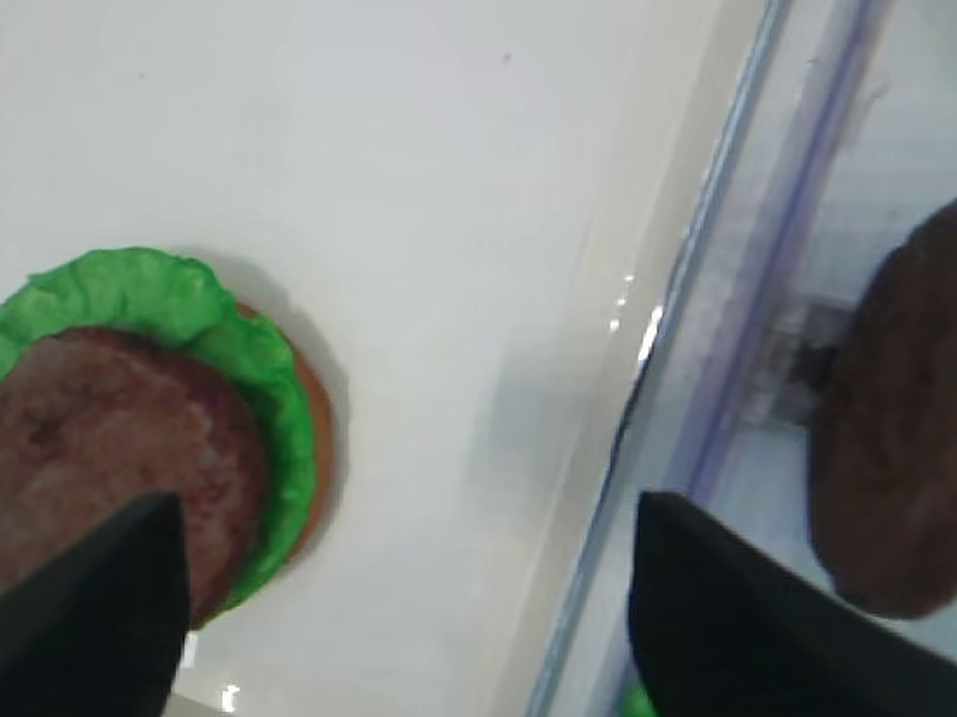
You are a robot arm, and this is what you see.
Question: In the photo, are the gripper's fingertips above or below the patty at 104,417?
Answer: Below.

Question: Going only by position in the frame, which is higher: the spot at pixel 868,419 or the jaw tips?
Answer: The spot at pixel 868,419.

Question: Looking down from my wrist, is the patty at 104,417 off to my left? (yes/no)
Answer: Yes.

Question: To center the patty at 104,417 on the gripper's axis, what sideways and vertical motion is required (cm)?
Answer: 8 centimeters left, then 3 centimeters down.

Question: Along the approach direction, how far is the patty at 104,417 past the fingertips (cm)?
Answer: 11 centimeters.

